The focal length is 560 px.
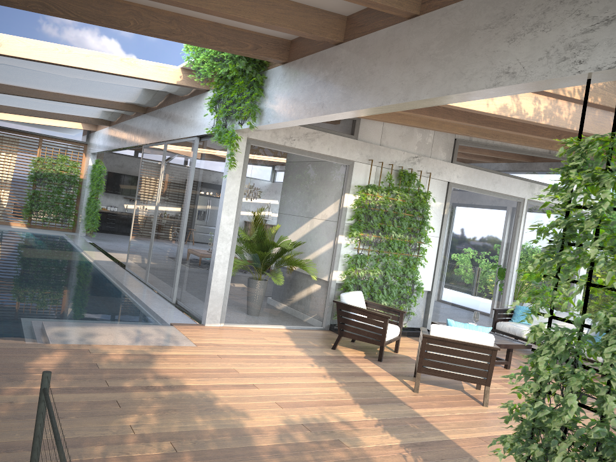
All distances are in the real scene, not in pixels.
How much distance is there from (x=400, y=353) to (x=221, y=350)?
8.73 feet

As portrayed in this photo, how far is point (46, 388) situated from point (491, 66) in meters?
3.22

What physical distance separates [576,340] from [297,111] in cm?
394

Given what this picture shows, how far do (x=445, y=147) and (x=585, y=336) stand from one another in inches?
272

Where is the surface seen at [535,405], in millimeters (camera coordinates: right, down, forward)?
(1232, 946, 3056)

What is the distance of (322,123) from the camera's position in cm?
842

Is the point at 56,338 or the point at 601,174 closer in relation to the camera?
the point at 601,174

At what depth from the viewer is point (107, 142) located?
16106 mm

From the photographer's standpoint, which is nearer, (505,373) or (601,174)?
(601,174)

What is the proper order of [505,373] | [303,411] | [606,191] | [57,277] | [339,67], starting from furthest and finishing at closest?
[57,277] > [505,373] > [339,67] > [303,411] > [606,191]

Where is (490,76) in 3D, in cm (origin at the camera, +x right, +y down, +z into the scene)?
(122, -102, 375)

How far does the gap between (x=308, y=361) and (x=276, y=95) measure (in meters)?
3.15

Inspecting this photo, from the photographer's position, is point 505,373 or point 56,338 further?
point 505,373

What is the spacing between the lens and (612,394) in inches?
113

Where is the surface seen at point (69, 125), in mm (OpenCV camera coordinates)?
(-7514, -3341, 17802)

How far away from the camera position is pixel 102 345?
6.05 meters

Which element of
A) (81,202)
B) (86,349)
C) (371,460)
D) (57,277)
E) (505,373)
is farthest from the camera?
(81,202)

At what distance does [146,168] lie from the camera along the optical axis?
11.8m

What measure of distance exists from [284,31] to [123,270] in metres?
8.27

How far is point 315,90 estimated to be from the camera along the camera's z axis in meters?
5.81

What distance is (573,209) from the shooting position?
3.27 metres

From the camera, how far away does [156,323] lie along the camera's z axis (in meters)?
7.85

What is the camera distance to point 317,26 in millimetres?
5339
